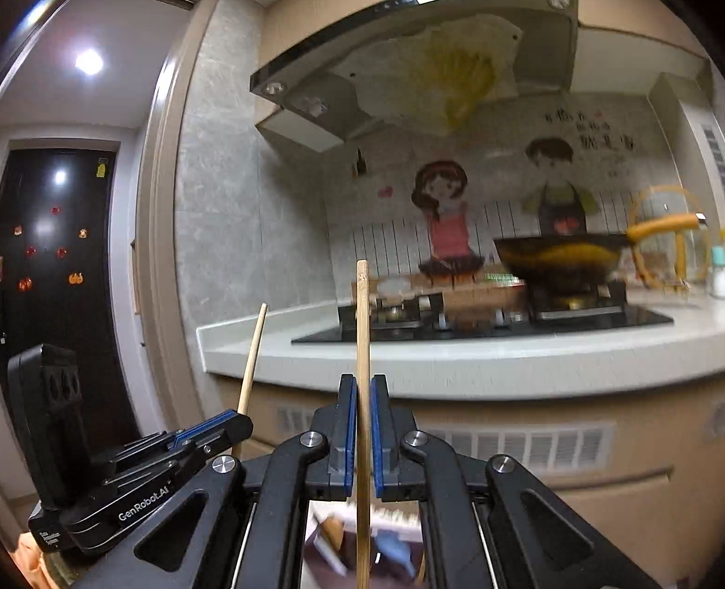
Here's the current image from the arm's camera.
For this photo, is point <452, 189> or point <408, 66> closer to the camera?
Point <408, 66>.

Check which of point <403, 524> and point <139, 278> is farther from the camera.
Point <139, 278>.

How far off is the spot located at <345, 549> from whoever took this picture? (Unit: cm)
Approx. 27.4cm.

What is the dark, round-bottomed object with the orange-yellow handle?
It is a wok or frying pan.

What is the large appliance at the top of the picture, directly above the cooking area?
It is a range hood.

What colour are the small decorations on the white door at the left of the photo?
The door is black, not white; its decorations are mostly red and orange.

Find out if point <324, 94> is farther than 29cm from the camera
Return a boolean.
True

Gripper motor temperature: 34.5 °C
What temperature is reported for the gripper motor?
34.5 °C

